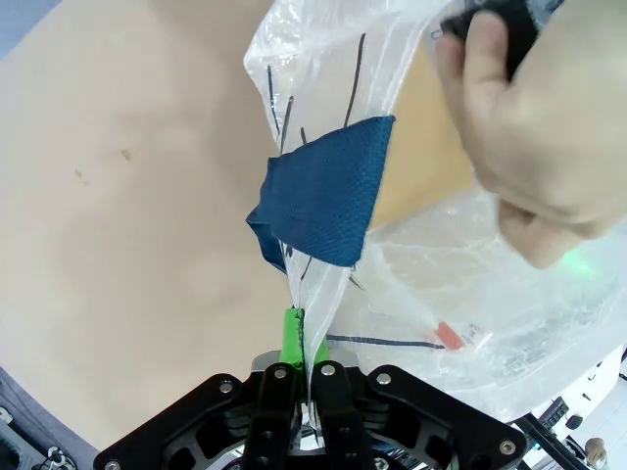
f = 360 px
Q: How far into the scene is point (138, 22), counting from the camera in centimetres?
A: 27.3 centimetres.
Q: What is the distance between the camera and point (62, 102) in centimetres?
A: 28.1 centimetres.
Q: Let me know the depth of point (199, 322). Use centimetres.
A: 39.5 centimetres.
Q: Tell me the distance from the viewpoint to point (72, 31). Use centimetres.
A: 25.8 centimetres.
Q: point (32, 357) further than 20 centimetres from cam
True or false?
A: True.
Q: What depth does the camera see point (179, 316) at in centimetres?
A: 38.7 centimetres.
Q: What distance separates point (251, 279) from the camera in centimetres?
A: 39.1 centimetres.
